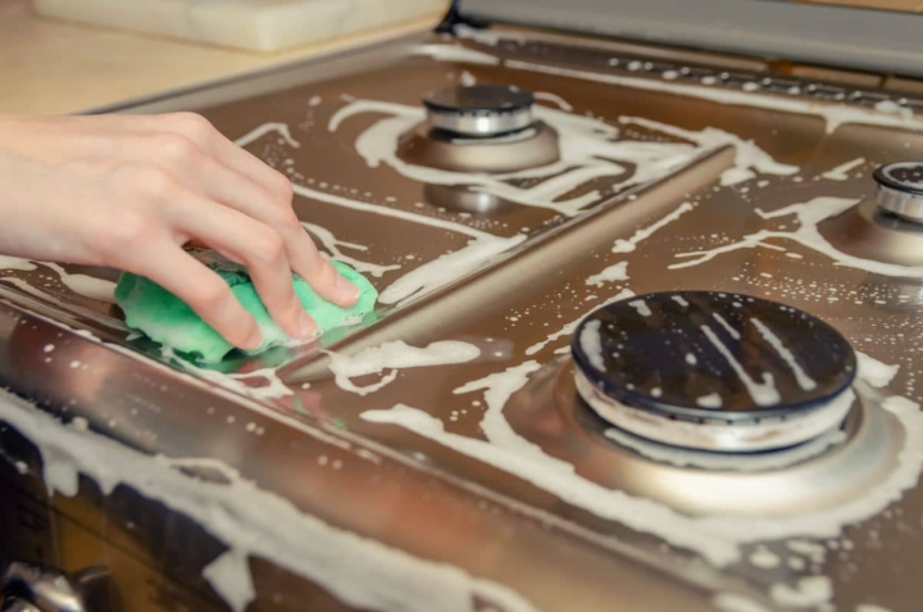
- How far does the green sponge near (203, 336) sit from the black burner cap near (713, 356)?
- That's roughly 7.6 inches.
- What size is the metal burner base near (718, 427) along its longest edge?
- It's about 3.4 inches long.
- What's your best estimate of how long the black burner cap near (713, 356) is?
- 4.0 inches.
